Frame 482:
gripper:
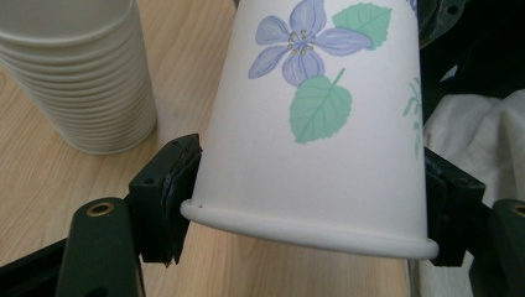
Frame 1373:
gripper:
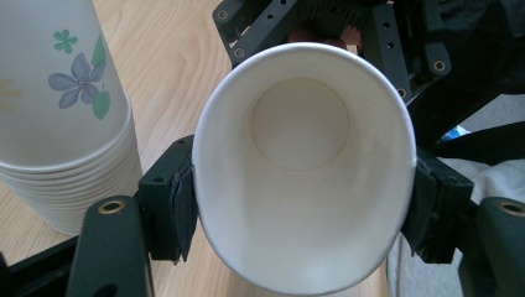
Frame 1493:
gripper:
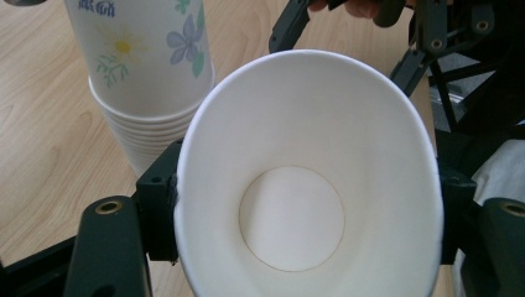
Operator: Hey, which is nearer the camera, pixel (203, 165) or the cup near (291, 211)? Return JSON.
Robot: {"estimate": "pixel (203, 165)"}
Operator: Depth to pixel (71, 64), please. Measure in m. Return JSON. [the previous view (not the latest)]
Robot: {"estimate_m": 0.101}
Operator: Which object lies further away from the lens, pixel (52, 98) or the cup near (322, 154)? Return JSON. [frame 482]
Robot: {"estimate": "pixel (52, 98)"}
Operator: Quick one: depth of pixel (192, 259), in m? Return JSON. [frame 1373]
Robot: {"estimate_m": 0.204}
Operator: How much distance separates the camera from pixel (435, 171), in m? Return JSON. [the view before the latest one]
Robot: {"estimate_m": 0.074}
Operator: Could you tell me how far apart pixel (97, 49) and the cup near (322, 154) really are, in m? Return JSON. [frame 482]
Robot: {"estimate_m": 0.130}
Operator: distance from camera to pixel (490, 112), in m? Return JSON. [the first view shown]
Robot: {"estimate_m": 0.254}
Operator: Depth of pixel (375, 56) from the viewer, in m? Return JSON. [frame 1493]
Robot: {"estimate_m": 0.366}
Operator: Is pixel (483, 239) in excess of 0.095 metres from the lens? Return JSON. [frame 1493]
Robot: {"estimate": false}
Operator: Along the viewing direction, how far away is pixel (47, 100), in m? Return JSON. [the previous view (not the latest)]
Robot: {"estimate_m": 0.101}
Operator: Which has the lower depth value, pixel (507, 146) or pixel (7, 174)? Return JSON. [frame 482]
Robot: {"estimate": "pixel (7, 174)"}
